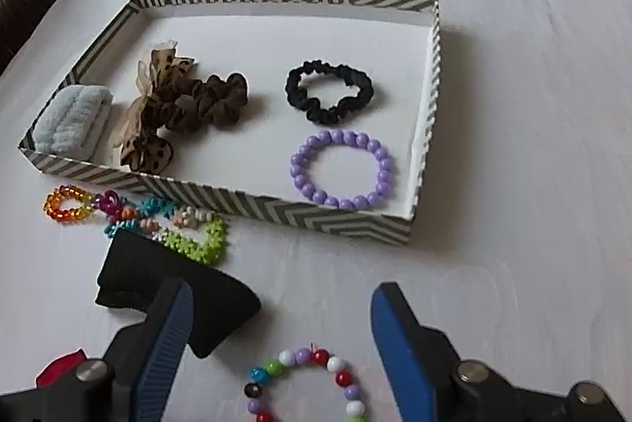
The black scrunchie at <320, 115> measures 2.6 inches across.
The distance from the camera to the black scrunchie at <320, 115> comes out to 11.9 inches.
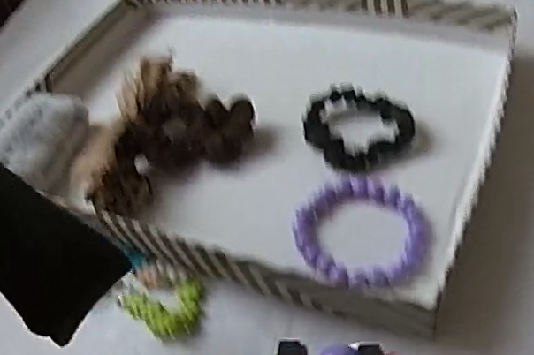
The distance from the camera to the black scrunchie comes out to 12.0 inches.
